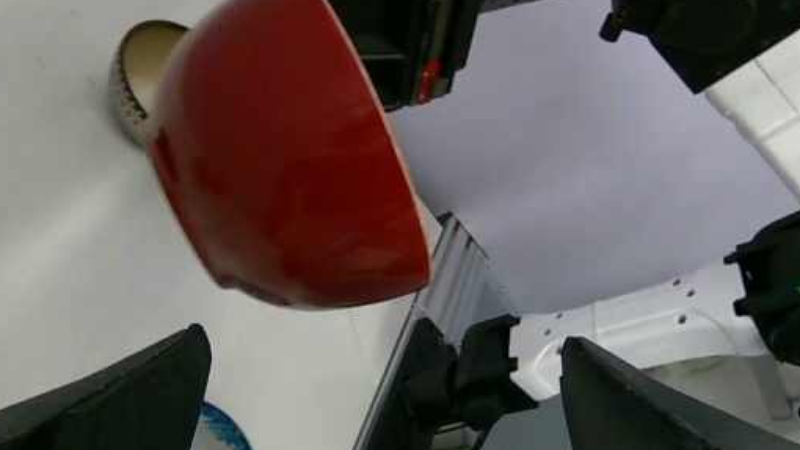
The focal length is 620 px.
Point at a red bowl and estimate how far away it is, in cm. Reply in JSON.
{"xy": [275, 151], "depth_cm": 15.7}
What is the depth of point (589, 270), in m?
0.844
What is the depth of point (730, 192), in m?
0.712
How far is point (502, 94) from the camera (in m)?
0.713
